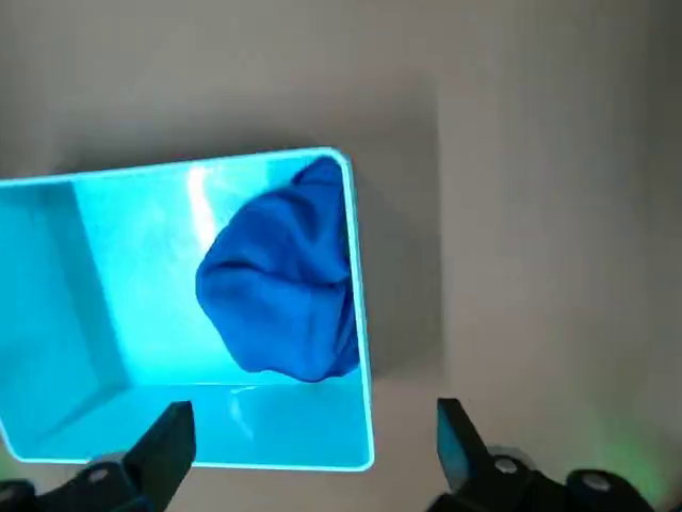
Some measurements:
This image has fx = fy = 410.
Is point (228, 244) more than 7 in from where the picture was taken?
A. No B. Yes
B
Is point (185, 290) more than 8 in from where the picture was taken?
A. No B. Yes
B
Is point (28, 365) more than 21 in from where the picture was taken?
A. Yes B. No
B
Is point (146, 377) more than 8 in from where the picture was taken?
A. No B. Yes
B
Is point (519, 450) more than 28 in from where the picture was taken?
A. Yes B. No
B
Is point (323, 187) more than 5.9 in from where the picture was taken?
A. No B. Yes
B
